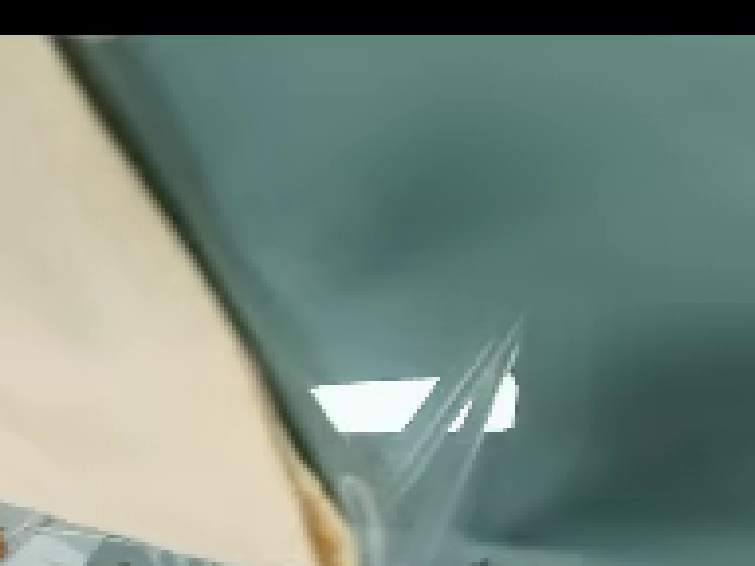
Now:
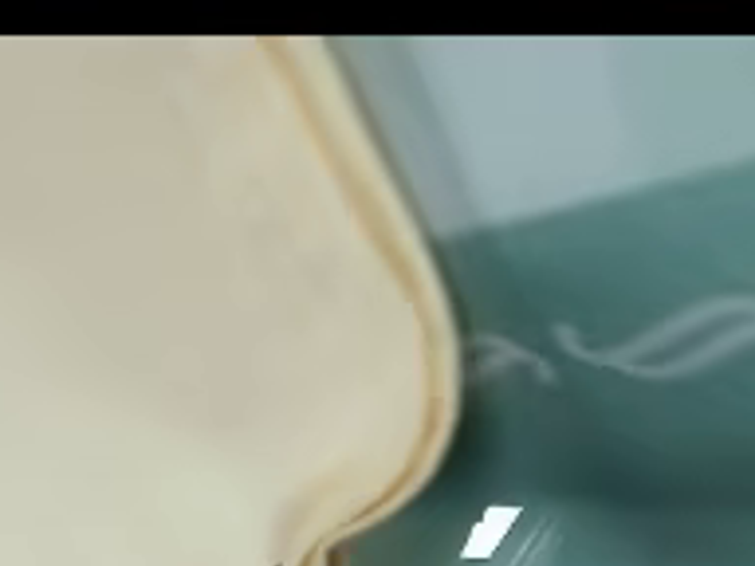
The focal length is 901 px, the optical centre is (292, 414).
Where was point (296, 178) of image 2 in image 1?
out of view
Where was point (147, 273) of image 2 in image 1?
out of view
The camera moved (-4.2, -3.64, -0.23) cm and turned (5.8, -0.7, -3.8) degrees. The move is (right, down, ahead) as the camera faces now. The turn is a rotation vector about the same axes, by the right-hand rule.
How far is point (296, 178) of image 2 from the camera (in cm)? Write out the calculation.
Match in image 1: out of view, so can't triangulate
Depth by eye ≈ 14.8 cm
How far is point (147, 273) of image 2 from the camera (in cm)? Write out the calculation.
Match in image 1: out of view, so can't triangulate
Depth by eye ≈ 17.9 cm
